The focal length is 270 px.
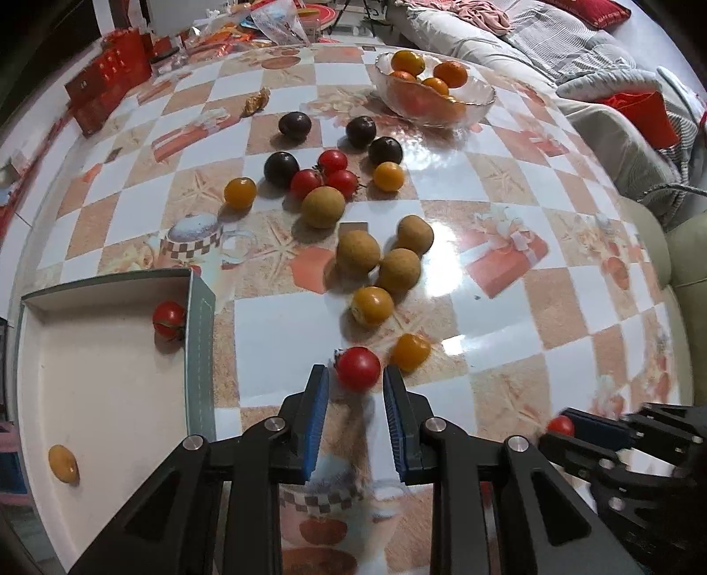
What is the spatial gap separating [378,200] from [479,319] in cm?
10.8

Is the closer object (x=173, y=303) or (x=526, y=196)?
(x=173, y=303)

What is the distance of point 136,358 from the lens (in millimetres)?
129

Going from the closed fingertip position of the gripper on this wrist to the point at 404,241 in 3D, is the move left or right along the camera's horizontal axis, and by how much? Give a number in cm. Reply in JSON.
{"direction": "right", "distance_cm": 2.9}

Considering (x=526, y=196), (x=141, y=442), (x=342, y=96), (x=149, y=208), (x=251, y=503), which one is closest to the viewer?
(x=251, y=503)

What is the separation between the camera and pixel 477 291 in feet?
0.559

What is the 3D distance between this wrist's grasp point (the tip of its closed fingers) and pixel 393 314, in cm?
4.6

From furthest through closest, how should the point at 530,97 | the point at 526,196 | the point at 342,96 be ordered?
the point at 530,97, the point at 342,96, the point at 526,196

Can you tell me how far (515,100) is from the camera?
0.948ft

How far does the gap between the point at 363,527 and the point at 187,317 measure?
5.80 inches

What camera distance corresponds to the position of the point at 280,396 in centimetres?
13.8

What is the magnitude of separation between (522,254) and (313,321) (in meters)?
0.166

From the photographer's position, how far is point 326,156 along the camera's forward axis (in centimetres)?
17.4

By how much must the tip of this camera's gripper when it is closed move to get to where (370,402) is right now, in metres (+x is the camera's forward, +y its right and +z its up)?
(0.011, 0.008, -0.020)

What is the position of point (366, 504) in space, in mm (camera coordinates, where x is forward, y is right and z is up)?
(122, 6, -113)

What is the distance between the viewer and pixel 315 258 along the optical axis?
167mm

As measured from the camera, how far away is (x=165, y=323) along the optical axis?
122 millimetres

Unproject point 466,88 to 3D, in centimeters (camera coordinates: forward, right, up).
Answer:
(22.0, 12.5, 24.1)

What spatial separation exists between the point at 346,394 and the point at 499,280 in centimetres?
13.0

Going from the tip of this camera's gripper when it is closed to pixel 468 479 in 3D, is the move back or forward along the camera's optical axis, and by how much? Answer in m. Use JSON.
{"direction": "back", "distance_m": 0.075}

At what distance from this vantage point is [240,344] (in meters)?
0.145

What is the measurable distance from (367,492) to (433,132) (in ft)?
0.977

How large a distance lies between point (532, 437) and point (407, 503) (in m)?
0.095

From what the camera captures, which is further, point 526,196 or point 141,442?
point 526,196

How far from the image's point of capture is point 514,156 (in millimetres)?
231

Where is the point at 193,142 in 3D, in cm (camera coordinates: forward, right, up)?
(19.5, -15.8, 15.4)

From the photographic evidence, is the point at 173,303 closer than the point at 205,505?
No
